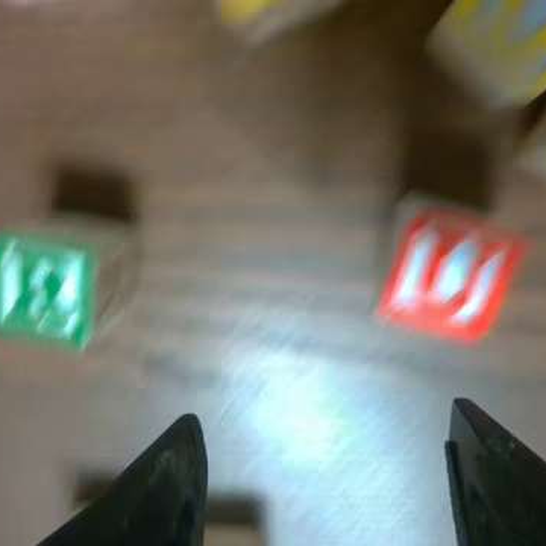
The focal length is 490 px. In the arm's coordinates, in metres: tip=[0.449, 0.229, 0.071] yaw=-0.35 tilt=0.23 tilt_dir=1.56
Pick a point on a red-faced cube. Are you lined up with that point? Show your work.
Red-faced cube: at (455, 255)
Going straight down, the gripper lands at: (331, 326)
Offset right in the image ≈ 0.034 m
Offset up in the image ≈ 0.032 m
Image right, in the arm's axes = (cos(yaw), sin(yaw)) = (cos(-0.35), sin(-0.35)) = (0.939, -0.343)
Image up, in the arm's axes = (-sin(yaw), cos(yaw)) = (0.343, 0.939)
Move = offset right × image right + offset up × image up = 0.034 × (0.939, -0.343) + 0.032 × (0.343, 0.939) = (0.043, 0.018) m
New position = tip + move = (0.449, 0.229) + (0.043, 0.018) = (0.492, 0.247) m
Length of the move = √(0.043² + 0.018²) = 0.047 m
Lined up (within 0.02 m)? 0.047 ≥ 0.02, so no
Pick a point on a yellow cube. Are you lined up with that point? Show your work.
Yellow cube: at (508, 44)
Going straight down, the gripper lands at: (331, 326)
Offset right in the image ≈ 0.042 m
Offset up in the image ≈ 0.082 m
Image right, in the arm's axes = (cos(yaw), sin(yaw)) = (cos(-0.35), sin(-0.35)) = (0.939, -0.343)
Image up, in the arm's axes = (-sin(yaw), cos(yaw)) = (0.343, 0.939)
Move = offset right × image right + offset up × image up = 0.042 × (0.939, -0.343) + 0.082 × (0.343, 0.939) = (0.068, 0.063) m
New position = tip + move = (0.449, 0.229) + (0.068, 0.063) = (0.517, 0.292) m
Length of the move = √(0.068² + 0.063²) = 0.093 m
Lined up (within 0.02 m)? 0.093 ≥ 0.02, so no
